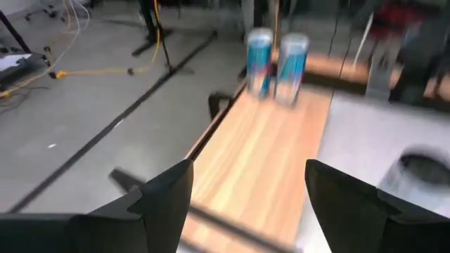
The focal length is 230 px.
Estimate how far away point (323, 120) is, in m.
0.461
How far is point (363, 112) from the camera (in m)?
0.535
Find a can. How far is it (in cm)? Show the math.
Location: (294, 45)
Endpoints: (278, 66), (303, 71)
Apparent size = sqrt((303 - 278)^2 + (71 - 66)^2) = 25 px
Physical size ≈ 4.9 cm
Depth = focal length * physical size / apparent size = 230 * 4.9 / 25 = 45.1 cm
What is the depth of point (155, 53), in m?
2.624
